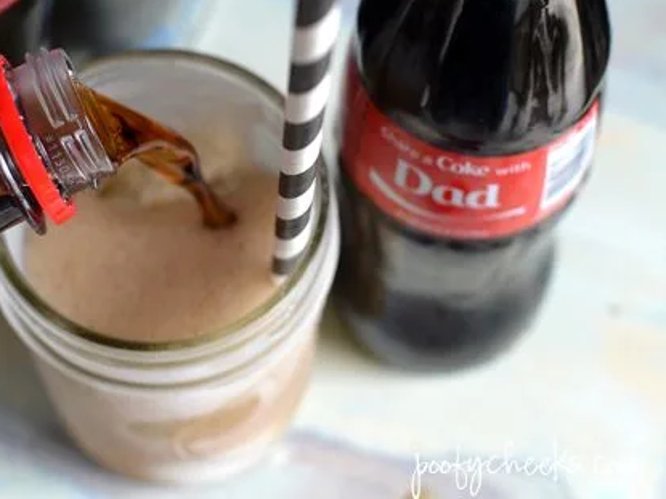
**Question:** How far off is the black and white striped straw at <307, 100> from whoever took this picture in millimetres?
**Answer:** around 394 mm

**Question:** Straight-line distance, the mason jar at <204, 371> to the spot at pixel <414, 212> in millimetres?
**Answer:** around 60 mm

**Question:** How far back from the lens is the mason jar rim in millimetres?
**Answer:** around 445 mm

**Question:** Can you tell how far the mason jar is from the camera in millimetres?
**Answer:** around 447 mm

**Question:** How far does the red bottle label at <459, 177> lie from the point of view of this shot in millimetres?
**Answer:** around 438 mm

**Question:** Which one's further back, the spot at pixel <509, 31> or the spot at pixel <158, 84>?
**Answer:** the spot at pixel <158, 84>

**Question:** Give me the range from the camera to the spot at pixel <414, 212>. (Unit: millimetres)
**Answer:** around 454 mm

